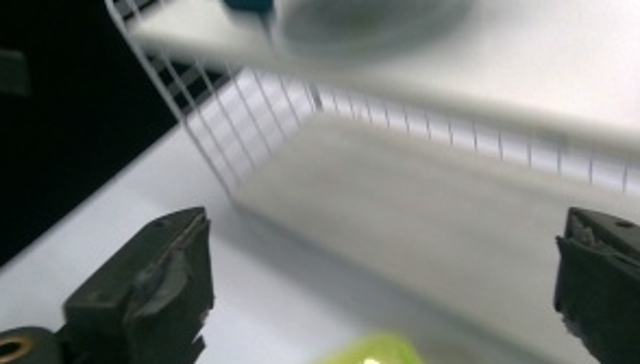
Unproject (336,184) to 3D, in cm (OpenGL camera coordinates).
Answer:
(1.6, -0.3, -46.1)

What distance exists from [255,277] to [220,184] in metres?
0.150

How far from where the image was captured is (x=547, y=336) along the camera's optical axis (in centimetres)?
29.5

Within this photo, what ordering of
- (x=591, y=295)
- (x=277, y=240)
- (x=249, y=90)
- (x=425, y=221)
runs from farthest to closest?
(x=249, y=90) > (x=277, y=240) > (x=425, y=221) > (x=591, y=295)

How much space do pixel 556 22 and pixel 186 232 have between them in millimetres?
198

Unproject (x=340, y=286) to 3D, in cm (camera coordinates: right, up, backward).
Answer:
(1.8, -8.8, -39.4)

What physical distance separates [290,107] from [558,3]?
39.7 centimetres

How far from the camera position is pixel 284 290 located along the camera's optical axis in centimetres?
40.9

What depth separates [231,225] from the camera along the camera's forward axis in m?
0.488

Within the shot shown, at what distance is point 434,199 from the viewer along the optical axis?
0.408 metres

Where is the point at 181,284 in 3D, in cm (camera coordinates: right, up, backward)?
(-2.3, -1.7, -8.0)

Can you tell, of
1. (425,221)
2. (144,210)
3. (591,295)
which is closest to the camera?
(591,295)

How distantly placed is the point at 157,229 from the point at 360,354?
0.767ft

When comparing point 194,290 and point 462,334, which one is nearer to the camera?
point 194,290

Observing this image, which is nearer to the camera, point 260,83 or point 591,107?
point 591,107

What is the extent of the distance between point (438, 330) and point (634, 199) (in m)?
0.179

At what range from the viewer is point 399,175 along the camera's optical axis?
441mm

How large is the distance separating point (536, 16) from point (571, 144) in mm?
83

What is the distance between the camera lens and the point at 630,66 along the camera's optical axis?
7.04 inches

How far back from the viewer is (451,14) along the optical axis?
23.9cm

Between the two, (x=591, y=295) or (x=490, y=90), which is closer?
(x=591, y=295)

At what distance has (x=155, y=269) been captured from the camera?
7.6cm

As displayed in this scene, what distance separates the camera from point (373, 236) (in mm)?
401
